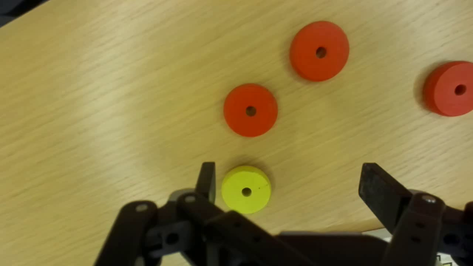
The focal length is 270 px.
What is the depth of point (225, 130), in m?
0.196
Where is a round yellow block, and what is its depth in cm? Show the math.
Location: (247, 201)
Opposite edges: (221, 189), (271, 189)
Size in the image = 271 - 221 = 50 px
True size: about 3.6 cm
Distance from the camera = focal length * true size / size in the image = 270 * 3.6 / 50 = 19.4 cm
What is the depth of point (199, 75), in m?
0.186
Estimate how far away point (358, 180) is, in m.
0.207
